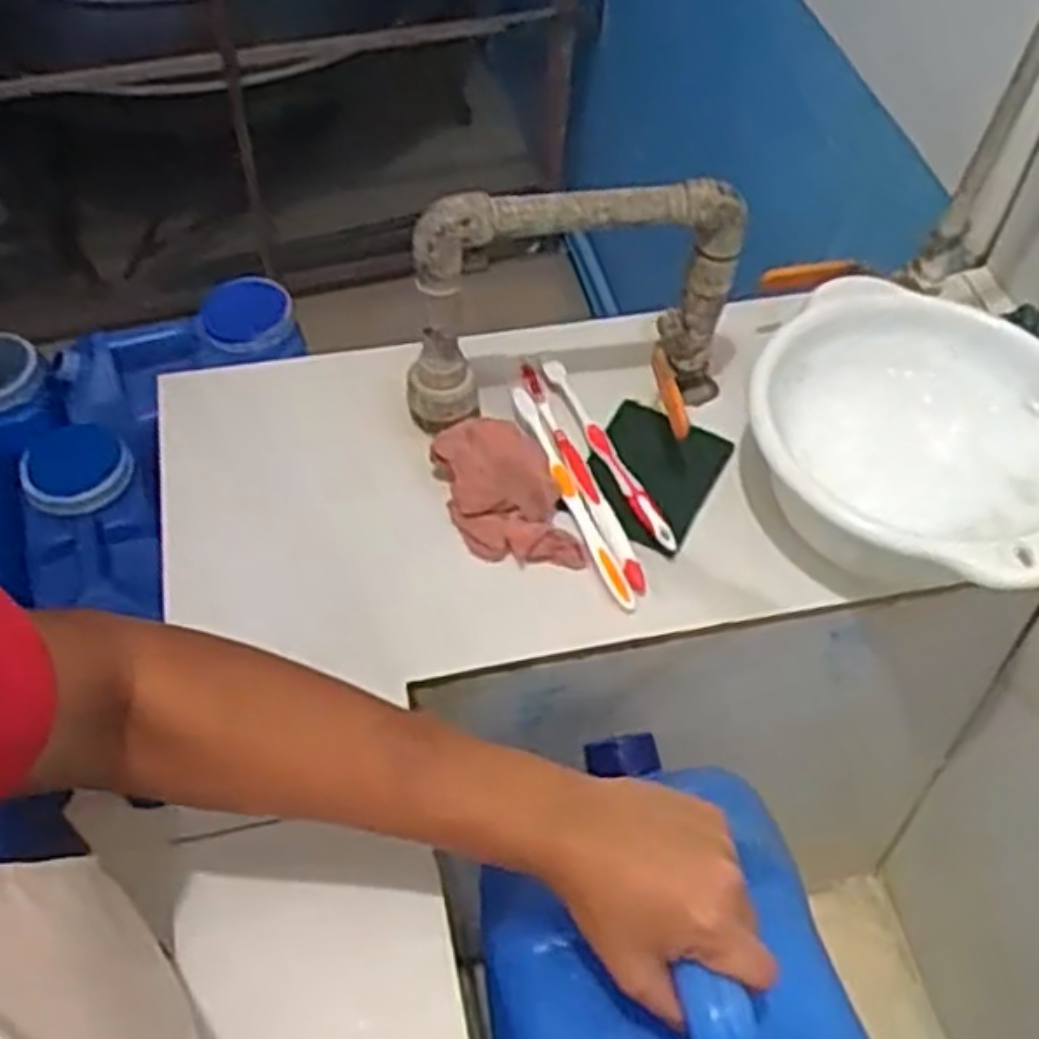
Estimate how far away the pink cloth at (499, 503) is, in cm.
67.6
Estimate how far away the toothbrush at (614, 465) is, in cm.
71.1
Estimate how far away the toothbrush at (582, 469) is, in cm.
69.9
